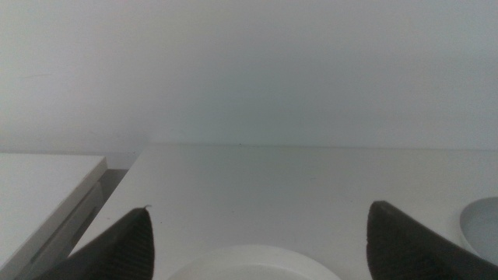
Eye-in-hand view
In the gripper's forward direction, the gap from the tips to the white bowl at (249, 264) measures 20.0 centimetres.
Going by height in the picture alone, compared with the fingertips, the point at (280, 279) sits lower.
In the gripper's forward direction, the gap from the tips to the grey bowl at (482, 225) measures 26.9 centimetres.
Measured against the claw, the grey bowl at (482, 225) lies right.
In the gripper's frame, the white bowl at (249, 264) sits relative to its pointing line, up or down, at 18.3 centimetres down.
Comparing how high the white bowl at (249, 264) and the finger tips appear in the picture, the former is lower.
